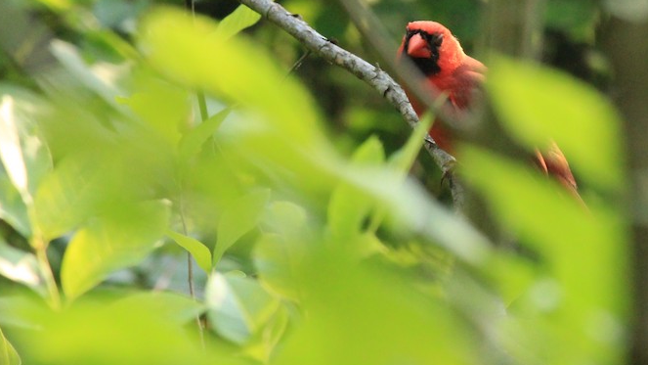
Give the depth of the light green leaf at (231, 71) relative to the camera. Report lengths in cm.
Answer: About 59.9 centimetres
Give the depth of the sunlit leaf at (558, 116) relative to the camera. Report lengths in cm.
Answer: About 60.2 centimetres
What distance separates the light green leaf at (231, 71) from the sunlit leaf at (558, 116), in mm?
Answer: About 118 millimetres
